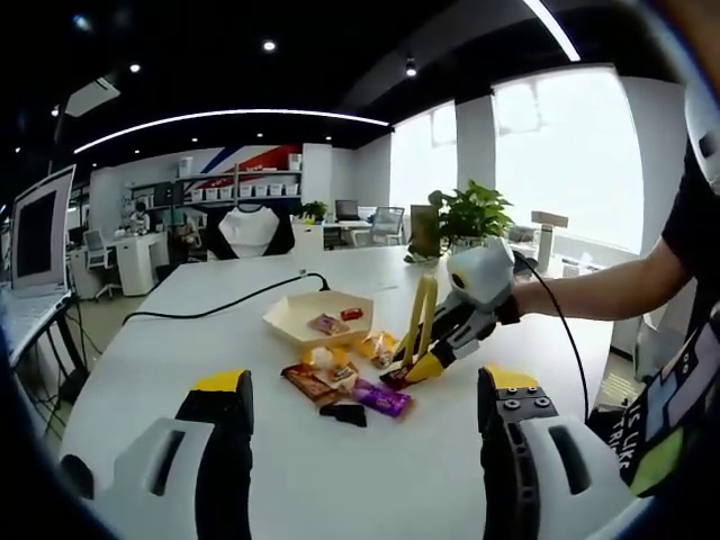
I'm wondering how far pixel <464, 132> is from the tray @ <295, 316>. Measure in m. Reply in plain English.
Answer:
~3.066 metres
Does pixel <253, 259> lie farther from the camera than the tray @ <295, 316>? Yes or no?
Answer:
Yes
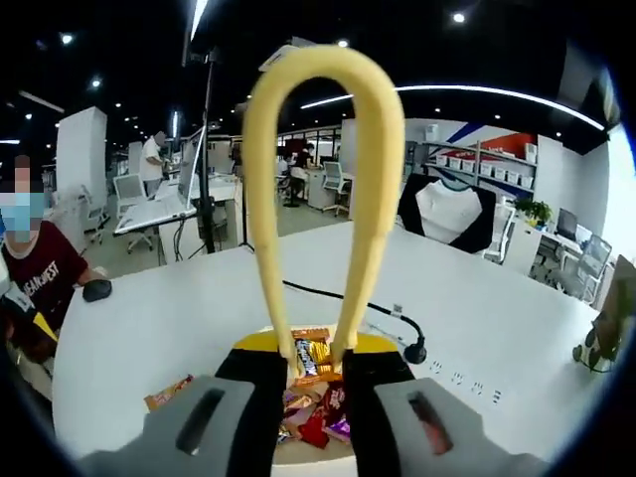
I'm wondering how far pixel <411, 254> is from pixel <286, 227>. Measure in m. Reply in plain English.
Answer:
~2.613 metres
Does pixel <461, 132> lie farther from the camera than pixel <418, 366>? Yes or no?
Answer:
Yes
